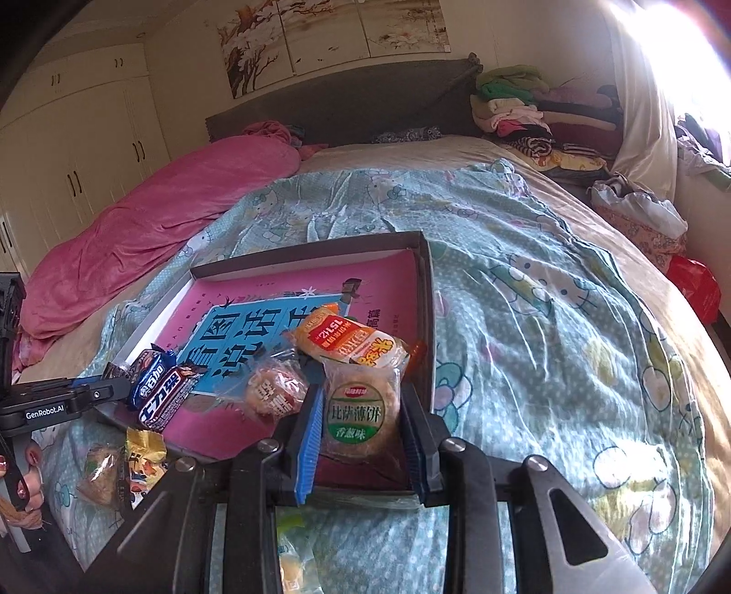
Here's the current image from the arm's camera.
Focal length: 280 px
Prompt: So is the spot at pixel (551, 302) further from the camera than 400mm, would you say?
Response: no

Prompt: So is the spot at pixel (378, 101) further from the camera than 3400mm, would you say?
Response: no

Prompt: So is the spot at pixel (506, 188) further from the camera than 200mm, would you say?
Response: yes

